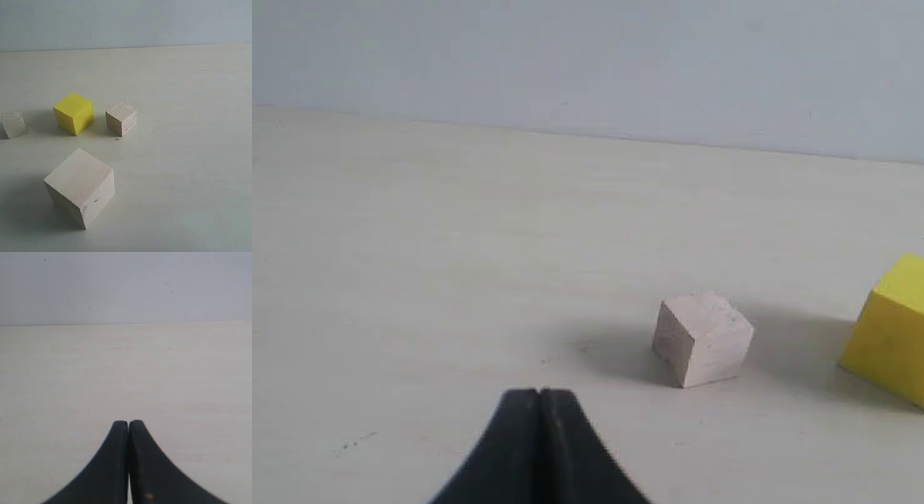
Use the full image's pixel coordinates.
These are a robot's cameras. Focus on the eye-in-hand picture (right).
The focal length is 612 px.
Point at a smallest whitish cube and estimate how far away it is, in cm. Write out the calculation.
Location: (705, 336)
Edges: (654, 349), (753, 326)
Size in pixels = √((753 - 654)² + (349 - 326)²) = 102 px
Actual size ≈ 6.1 cm
Depth = focal length × actual size / size in pixels = 612 × 6.1 / 102 = 36.6 cm
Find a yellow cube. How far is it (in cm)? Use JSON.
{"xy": [899, 333], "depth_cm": 35.5}
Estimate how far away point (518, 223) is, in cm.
51.5
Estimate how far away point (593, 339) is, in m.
0.399
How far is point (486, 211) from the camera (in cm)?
52.7
